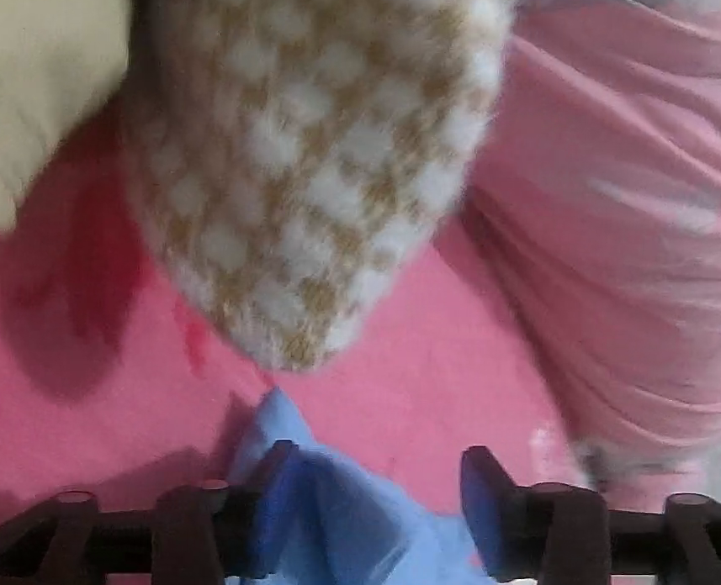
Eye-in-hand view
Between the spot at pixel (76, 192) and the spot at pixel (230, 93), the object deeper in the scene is the spot at pixel (76, 192).
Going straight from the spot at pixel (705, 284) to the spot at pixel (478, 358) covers 187 millimetres.
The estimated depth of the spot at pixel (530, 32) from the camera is 320 millimetres.
